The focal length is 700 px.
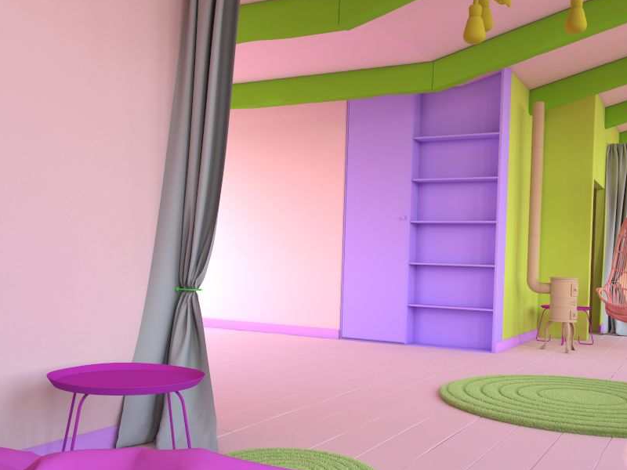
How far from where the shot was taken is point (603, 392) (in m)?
4.90

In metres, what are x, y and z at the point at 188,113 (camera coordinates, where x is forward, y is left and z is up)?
(3.57, 0.63, 0.62)

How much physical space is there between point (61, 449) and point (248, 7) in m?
3.80

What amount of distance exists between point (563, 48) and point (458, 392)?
4.32 metres

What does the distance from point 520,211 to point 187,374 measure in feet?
20.2

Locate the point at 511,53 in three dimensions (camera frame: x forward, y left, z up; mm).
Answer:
(6567, -1853, 1696)

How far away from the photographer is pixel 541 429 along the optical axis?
3.91m

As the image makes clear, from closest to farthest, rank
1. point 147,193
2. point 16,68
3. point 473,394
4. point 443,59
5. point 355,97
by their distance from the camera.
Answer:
1. point 16,68
2. point 147,193
3. point 473,394
4. point 443,59
5. point 355,97

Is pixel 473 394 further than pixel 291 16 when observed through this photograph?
No

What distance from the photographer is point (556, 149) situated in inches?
363

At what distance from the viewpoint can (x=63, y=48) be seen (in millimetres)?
3014

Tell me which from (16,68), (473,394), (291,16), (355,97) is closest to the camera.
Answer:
(16,68)

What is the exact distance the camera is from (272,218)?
8733 mm

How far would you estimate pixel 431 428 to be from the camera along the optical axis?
12.7 feet

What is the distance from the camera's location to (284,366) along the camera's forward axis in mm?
5934

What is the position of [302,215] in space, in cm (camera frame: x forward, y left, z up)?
(853, 14, 24)

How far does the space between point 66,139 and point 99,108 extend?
252mm

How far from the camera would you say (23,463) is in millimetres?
1765

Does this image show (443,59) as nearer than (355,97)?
Yes

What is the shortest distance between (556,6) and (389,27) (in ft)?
5.10

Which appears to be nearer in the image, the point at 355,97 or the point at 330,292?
the point at 355,97

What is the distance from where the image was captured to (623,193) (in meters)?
9.99

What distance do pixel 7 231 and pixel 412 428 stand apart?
234cm
